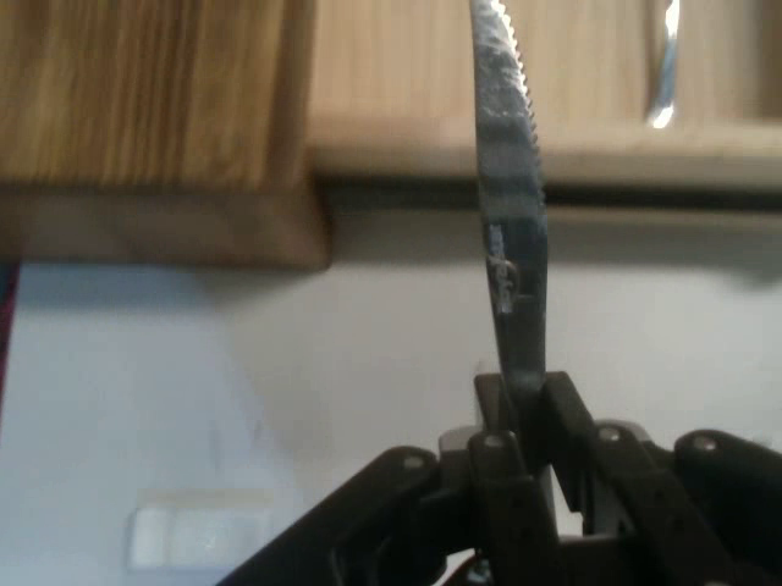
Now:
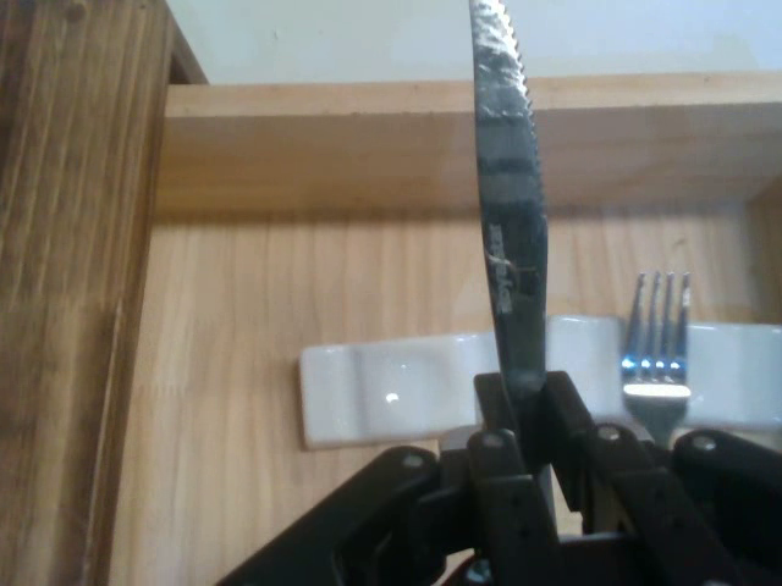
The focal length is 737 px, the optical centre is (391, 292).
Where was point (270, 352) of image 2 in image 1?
out of view
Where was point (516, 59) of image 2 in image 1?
moved
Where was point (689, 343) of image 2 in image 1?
out of view
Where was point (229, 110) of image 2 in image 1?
out of view
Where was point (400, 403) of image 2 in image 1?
out of view
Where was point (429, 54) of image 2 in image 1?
out of view
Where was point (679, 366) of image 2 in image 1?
out of view
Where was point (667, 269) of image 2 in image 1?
out of view
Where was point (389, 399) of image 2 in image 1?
out of view
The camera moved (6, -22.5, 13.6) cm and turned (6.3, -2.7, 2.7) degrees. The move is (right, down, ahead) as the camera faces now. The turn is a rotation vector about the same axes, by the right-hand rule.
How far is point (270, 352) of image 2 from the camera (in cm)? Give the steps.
Match in image 1: out of view, so can't triangulate
Depth by eye ~ 36.3 cm
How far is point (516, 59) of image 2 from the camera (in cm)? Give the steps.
Match in image 1: it moved, so can't triangulate
Depth by eye ~ 15.9 cm
